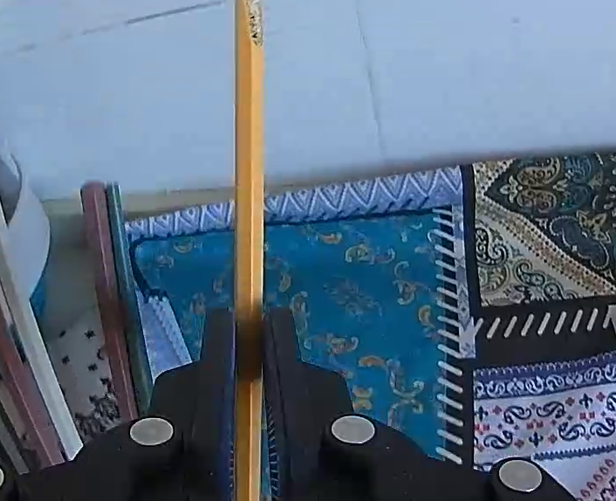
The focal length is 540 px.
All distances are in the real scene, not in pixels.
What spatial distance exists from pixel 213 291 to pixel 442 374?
16.0 centimetres

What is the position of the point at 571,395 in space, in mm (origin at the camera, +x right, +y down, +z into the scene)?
(141, 79, 256)

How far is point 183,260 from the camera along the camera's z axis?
1.203ft

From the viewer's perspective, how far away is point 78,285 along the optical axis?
0.367m

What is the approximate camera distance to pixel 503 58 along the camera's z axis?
25.6 cm

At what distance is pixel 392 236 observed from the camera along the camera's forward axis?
13.44 inches

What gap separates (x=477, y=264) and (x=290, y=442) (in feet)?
0.885

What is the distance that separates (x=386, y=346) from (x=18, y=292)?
213mm

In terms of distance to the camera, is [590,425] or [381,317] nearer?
[590,425]

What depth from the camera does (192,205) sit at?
35.0 centimetres

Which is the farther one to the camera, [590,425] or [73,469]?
[590,425]

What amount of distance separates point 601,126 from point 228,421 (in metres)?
0.283

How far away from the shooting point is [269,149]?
0.323 metres

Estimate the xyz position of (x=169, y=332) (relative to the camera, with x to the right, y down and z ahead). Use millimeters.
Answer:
(-83, 50, 317)

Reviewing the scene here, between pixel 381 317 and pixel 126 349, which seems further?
pixel 381 317

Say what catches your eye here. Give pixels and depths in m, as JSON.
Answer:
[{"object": "yellow chopstick", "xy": [248, 156], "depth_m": 0.121}]

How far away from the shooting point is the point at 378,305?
323mm

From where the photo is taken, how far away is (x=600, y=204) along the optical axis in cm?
29.8
